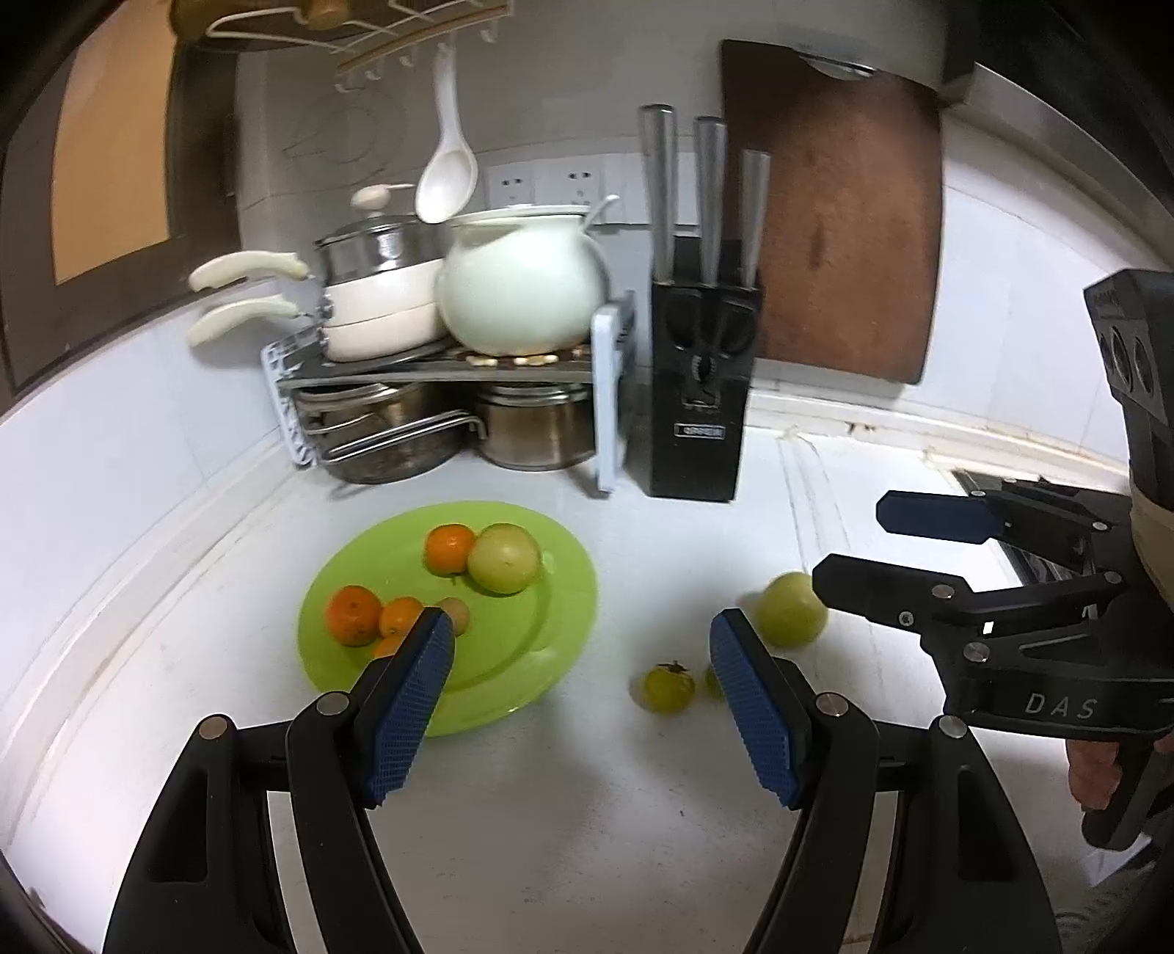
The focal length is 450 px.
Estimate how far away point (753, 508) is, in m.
0.400
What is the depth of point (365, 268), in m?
0.374
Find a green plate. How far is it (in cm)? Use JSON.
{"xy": [523, 641], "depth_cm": 28.1}
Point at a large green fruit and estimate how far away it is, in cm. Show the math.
Location: (503, 558)
Opposite edges: (489, 591), (522, 528)
Span in pixels = √((522 - 489)² + (591 - 528)²) = 71 px
Real span ≈ 4.9 cm
Depth = focal length · real span / span in pixels = 450 · 4.9 / 71 = 31.1 cm
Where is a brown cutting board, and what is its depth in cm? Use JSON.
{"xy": [853, 213], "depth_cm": 34.9}
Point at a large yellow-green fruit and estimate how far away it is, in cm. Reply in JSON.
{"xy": [789, 614], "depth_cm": 25.1}
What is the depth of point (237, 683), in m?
0.241
